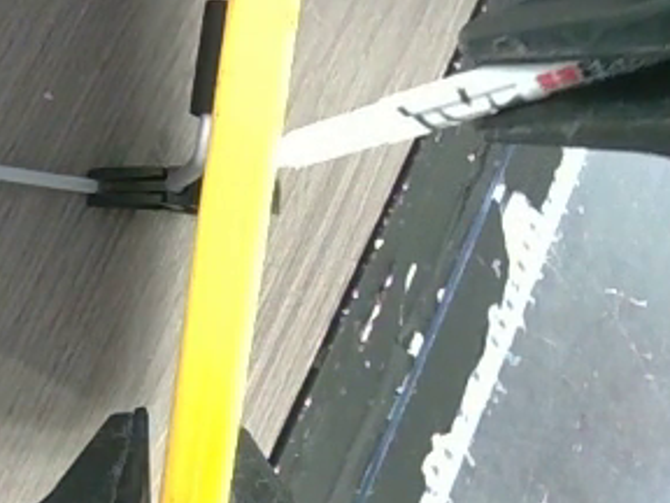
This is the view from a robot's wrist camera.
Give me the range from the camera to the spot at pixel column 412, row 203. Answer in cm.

The spot at pixel column 412, row 203 sits about 48.8 centimeters away.

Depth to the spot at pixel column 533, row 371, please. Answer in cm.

Maybe 58.2 centimeters.

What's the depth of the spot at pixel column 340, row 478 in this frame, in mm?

463 millimeters from the camera.

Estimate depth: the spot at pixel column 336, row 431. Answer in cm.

Around 45.7 centimeters.

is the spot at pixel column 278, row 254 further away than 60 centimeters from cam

no

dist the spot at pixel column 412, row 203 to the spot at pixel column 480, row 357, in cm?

Roughly 10.2 centimeters.

